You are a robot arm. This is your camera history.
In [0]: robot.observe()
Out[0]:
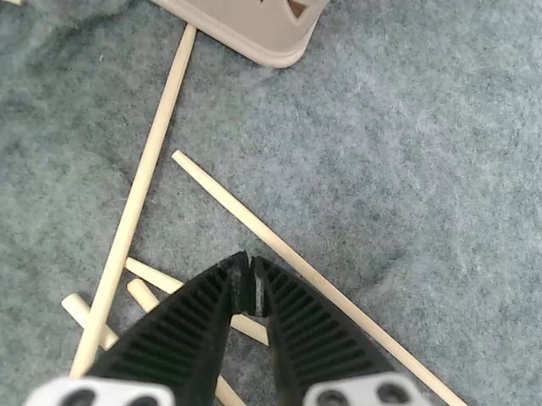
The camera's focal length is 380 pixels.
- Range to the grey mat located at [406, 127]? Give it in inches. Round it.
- around 8 inches
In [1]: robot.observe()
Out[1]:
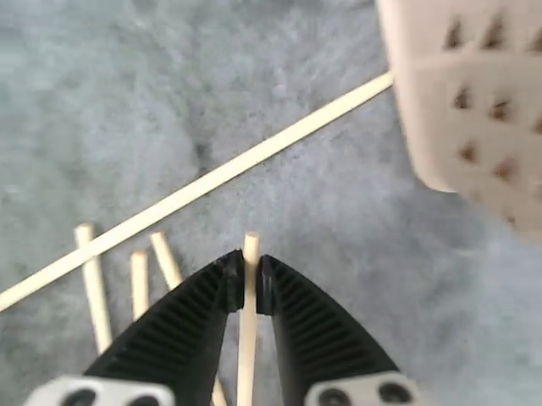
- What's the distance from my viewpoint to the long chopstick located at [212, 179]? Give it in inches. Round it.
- around 5 inches
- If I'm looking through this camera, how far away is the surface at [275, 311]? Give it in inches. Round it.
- around 4 inches
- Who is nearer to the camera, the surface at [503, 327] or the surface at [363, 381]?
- the surface at [363, 381]
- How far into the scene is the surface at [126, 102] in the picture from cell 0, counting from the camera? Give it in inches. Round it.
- around 6 inches
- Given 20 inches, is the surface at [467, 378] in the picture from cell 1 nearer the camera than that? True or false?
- true
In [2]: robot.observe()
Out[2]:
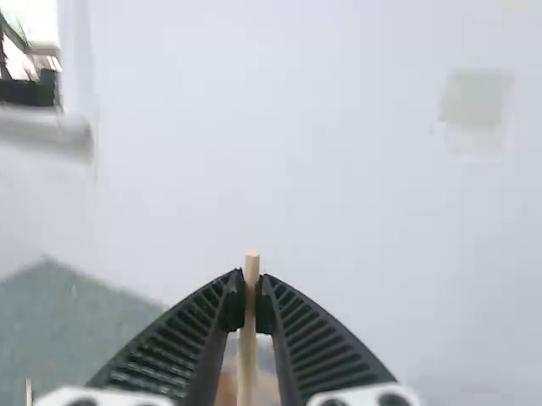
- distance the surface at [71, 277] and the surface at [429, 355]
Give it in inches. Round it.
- around 22 inches
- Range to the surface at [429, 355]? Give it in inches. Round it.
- around 18 inches
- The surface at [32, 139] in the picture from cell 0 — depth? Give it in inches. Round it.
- around 5 inches
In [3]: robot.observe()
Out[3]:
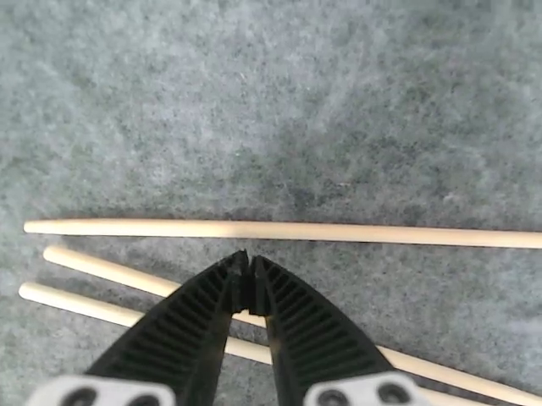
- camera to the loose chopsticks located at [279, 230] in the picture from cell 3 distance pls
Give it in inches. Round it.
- around 5 inches
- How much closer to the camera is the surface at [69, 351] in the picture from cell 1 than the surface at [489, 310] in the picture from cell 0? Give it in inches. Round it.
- 1 inch
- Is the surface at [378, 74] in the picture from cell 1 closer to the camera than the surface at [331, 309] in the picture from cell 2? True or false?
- true
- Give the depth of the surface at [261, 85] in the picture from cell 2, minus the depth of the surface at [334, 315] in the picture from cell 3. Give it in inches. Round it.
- 14 inches
